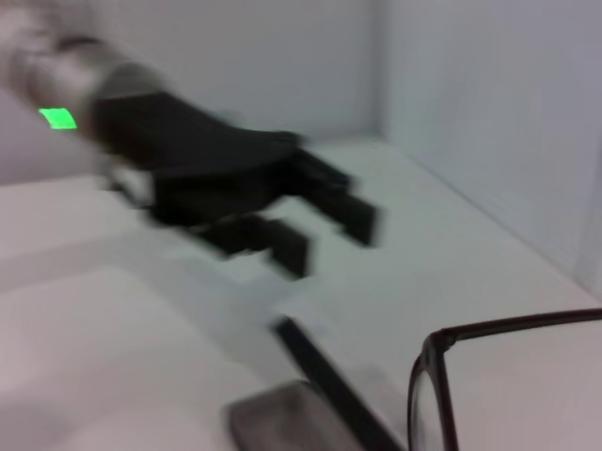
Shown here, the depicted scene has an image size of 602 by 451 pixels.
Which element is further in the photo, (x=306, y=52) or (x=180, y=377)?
(x=306, y=52)

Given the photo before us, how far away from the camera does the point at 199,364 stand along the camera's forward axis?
1.332 feet

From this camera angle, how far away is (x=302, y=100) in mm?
745

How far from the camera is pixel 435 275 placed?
1.664ft

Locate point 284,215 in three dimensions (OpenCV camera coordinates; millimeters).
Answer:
(-24, -12, 583)

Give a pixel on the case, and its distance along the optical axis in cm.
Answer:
(282, 418), 37.0 cm

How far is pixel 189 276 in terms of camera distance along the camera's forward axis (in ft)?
1.61

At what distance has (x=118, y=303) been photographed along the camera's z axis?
45.8cm

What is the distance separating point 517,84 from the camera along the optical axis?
1.756ft

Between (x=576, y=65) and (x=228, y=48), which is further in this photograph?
(x=228, y=48)

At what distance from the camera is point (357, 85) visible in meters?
0.76

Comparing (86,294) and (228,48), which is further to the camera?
(228,48)

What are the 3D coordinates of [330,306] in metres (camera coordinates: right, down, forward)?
(0.019, 0.066, 0.466)

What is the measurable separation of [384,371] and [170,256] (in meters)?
0.22

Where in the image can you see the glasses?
[442,376]

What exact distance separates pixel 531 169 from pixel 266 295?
0.923 ft

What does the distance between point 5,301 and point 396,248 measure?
13.27 inches

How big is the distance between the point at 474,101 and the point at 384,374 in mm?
322

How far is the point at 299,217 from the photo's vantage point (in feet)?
1.90
